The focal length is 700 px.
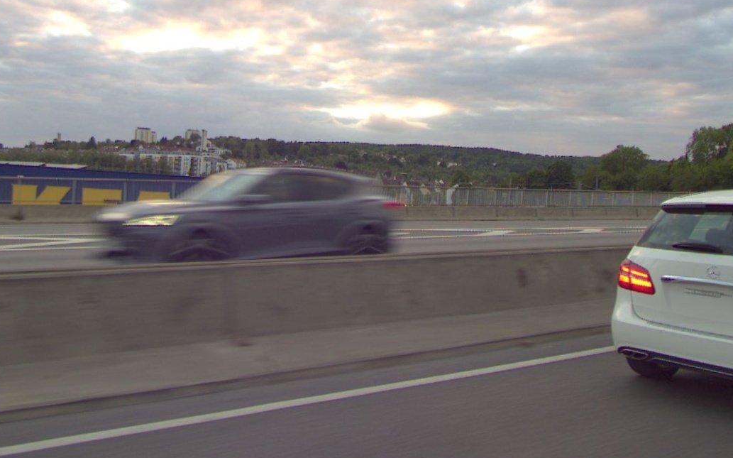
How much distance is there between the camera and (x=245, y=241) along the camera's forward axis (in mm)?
9035

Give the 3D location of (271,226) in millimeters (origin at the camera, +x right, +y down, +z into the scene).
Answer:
(-1256, -37, 9100)

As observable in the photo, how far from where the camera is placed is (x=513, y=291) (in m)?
8.28

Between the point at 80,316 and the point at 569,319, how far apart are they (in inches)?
139

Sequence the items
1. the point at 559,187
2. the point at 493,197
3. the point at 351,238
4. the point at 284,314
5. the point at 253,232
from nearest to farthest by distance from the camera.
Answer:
the point at 284,314
the point at 253,232
the point at 351,238
the point at 493,197
the point at 559,187

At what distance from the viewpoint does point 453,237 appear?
11303 mm

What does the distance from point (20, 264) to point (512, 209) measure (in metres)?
25.1

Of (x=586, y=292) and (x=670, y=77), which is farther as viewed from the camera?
(x=586, y=292)

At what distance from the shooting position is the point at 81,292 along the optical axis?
5176 millimetres

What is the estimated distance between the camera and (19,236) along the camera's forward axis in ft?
53.5

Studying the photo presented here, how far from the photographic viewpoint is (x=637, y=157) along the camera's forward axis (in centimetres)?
473

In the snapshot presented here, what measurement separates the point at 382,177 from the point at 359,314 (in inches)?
162

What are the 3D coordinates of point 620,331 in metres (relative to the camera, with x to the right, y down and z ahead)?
(1.58, 0.62, 4.73)

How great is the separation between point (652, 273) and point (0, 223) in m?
19.8

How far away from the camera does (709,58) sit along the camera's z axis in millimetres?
4385

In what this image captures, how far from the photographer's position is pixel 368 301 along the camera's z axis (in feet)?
22.8

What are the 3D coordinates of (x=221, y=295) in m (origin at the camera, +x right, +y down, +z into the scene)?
(-1.25, 0.56, 5.92)

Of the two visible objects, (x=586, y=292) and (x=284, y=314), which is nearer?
(x=586, y=292)

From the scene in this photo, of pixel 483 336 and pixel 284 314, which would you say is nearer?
pixel 284 314

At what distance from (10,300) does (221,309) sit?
1726 mm

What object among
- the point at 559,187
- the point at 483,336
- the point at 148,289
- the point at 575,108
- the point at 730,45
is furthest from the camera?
the point at 559,187

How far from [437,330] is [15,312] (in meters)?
3.95

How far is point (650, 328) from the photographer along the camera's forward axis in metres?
4.60
